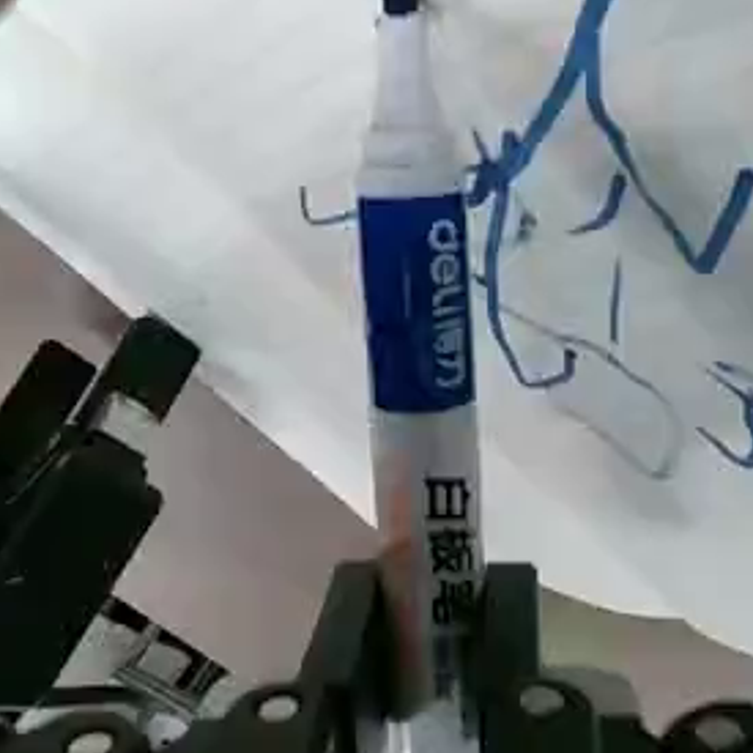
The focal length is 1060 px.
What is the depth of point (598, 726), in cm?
10.3
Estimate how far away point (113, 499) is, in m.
0.269
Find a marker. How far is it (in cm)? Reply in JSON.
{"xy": [409, 173], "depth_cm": 12.8}
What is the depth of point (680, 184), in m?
0.141
